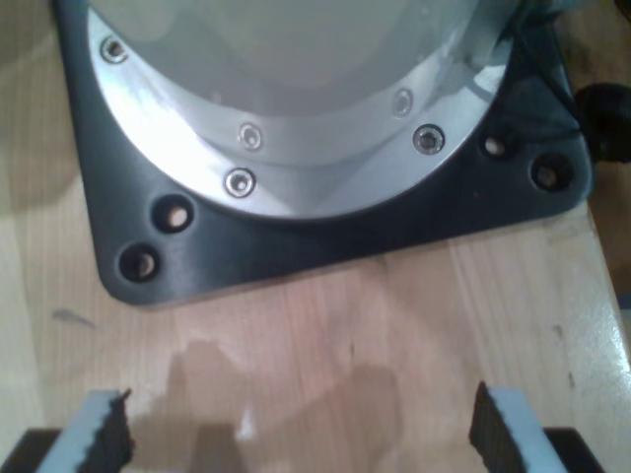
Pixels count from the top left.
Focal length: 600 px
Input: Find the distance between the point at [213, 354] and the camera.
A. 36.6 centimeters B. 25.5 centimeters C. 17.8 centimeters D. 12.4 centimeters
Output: C. 17.8 centimeters
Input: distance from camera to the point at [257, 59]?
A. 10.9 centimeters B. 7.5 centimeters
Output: A. 10.9 centimeters
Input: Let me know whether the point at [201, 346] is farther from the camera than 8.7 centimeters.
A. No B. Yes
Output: B. Yes
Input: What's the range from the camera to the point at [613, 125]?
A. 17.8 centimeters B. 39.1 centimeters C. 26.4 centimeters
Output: A. 17.8 centimeters
